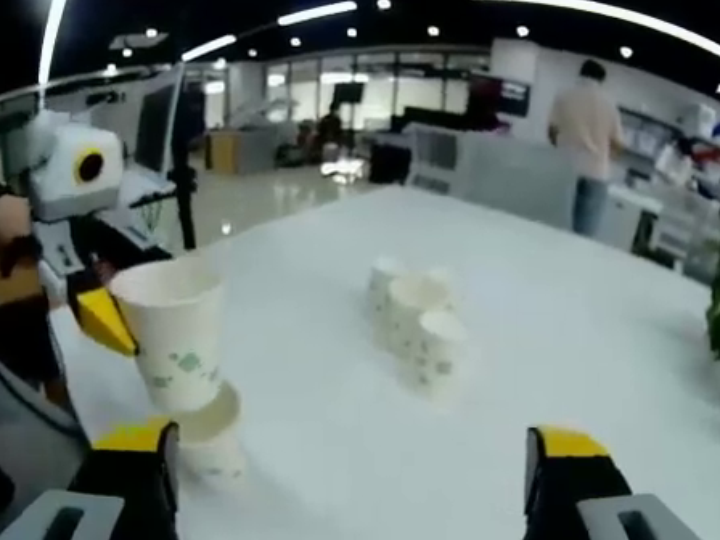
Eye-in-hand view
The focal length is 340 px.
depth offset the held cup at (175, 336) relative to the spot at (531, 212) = -35.8 inches.
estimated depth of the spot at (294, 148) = 206.4 inches.
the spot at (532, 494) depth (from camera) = 2.9 inches.
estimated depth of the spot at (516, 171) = 42.3 inches.
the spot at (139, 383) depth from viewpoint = 13.0 inches.
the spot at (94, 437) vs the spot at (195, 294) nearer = The spot at (195, 294).
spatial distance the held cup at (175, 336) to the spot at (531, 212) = 45.8 inches.
